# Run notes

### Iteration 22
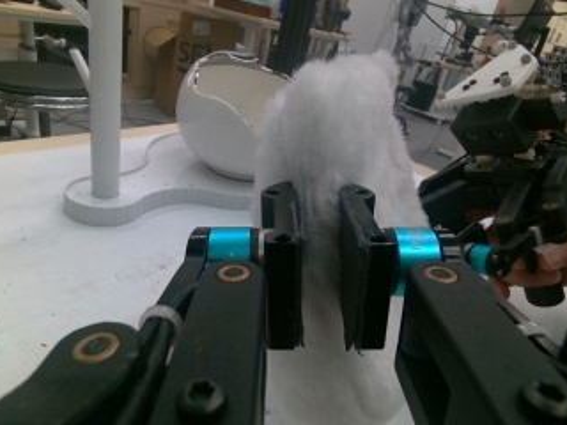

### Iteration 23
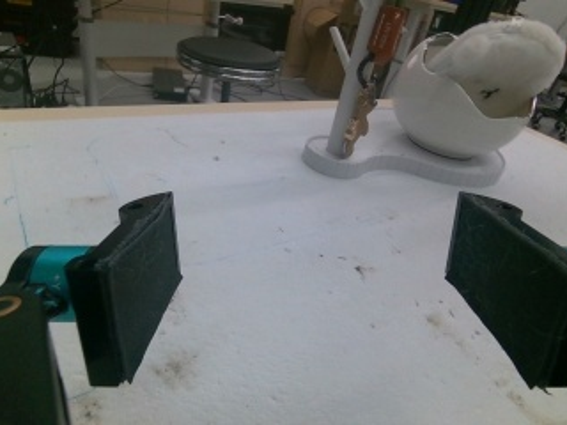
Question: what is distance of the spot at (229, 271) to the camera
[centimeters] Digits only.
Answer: 21.7

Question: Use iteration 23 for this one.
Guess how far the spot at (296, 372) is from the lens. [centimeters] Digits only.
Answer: 17.2

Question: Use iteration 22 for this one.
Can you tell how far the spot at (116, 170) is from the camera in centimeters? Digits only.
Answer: 28.6

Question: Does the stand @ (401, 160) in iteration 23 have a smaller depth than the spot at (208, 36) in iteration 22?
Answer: Yes

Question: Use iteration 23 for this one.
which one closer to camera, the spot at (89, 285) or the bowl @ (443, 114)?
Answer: spot at (89, 285)

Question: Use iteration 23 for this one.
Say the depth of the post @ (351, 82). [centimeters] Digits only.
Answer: 31.6

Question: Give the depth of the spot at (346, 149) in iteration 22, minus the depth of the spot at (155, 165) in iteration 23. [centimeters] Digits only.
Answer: -18.1

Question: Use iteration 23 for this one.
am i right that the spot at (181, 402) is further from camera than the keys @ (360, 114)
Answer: No

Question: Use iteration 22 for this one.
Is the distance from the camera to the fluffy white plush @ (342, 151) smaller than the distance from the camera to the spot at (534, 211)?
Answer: Yes

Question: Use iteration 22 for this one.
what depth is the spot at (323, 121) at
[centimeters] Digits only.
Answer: 11.1

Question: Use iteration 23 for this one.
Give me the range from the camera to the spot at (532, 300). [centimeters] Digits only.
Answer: 7.7

